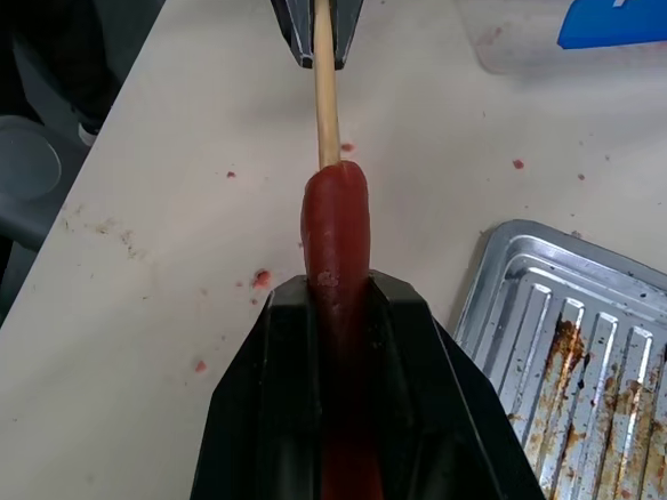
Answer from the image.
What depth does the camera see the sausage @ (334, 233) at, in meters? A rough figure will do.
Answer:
about 0.09m
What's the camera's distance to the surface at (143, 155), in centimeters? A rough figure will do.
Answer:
about 19cm
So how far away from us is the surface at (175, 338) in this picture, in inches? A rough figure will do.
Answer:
about 6in
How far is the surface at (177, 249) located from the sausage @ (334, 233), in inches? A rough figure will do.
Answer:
about 4in
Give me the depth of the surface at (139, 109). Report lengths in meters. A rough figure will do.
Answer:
about 0.20m
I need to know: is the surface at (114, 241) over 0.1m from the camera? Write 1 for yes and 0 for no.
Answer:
1
